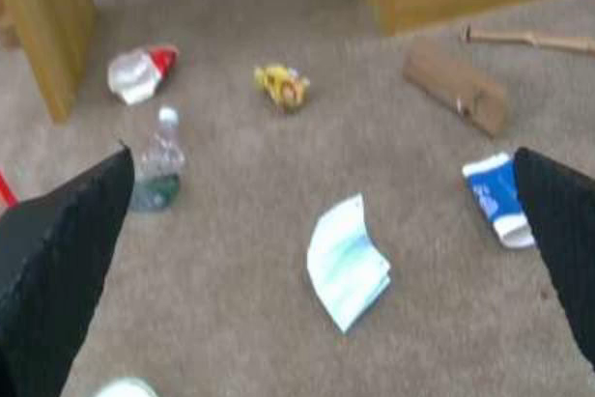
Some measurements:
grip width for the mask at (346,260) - 9.4 centimeters.
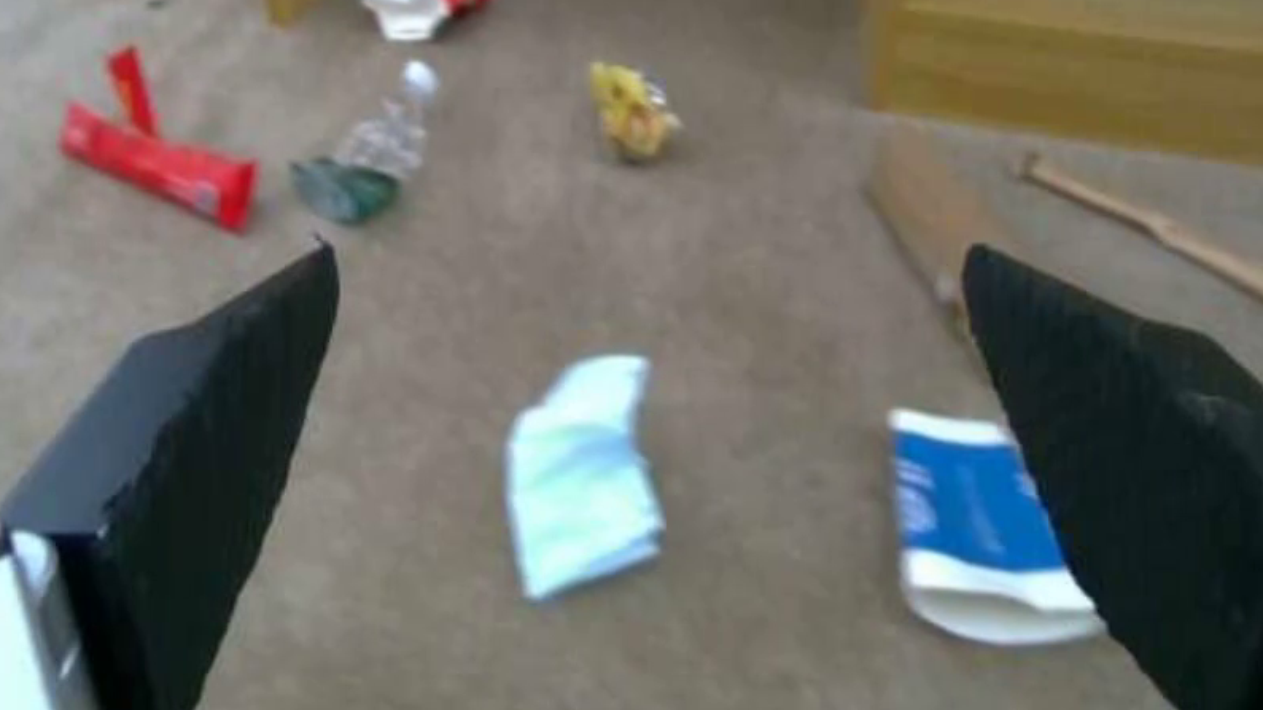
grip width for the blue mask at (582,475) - 9.2 centimeters.
